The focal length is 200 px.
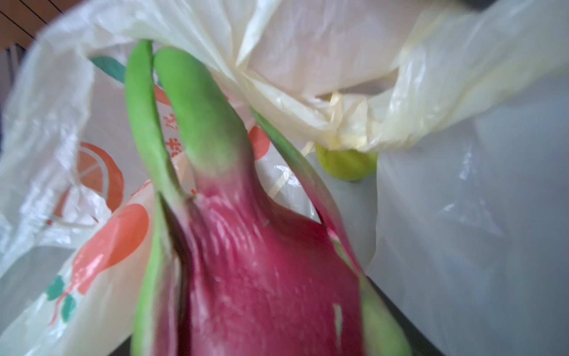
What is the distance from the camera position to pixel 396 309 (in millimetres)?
60

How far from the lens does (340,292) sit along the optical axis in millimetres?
63

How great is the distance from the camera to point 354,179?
0.174 metres

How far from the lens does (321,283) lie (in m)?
0.063

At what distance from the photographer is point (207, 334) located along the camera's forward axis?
0.055 metres

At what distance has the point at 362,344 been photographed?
0.183ft

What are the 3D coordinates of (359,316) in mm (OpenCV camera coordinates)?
(24, 40, 60)

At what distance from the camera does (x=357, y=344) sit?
0.057 meters

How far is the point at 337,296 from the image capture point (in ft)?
0.203

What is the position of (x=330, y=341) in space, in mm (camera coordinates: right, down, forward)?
(15, 43, 55)

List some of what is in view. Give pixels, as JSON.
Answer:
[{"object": "pink dragon fruit", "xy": [261, 261]}, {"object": "green round fruit", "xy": [345, 165]}]
